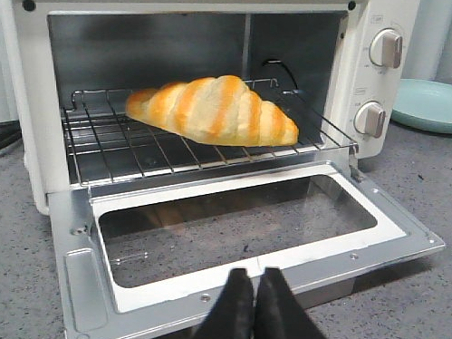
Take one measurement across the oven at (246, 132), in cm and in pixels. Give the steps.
Physical span ≈ 34.4 cm
Edge pixels: (28, 169), (391, 108)
Span in pixels = √((391 − 28)² + (169 − 108)²) = 368 px
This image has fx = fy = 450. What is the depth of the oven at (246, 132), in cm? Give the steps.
Distance from the camera = focal length × physical span ÷ span in pixels = 450 × 34.4 ÷ 368 = 42.1 cm
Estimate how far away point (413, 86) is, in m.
0.778
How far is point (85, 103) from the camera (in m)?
0.520
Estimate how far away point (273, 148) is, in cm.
46.2
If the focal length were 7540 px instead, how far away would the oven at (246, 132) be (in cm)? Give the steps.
Distance from the camera = focal length × physical span ÷ span in pixels = 7540 × 34.4 ÷ 368 = 704.8 cm
